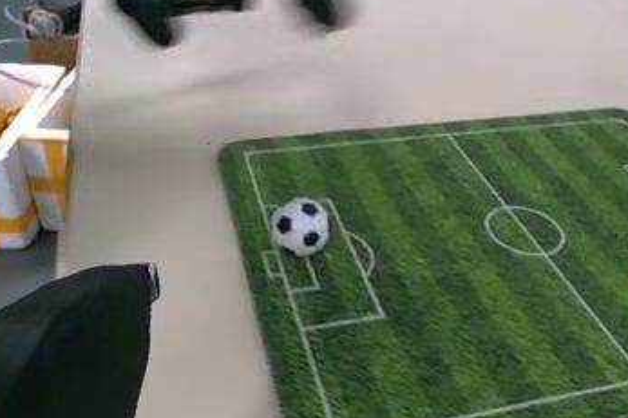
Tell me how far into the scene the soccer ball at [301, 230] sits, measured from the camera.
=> 258 millimeters
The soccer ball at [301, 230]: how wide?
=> 21 millimeters
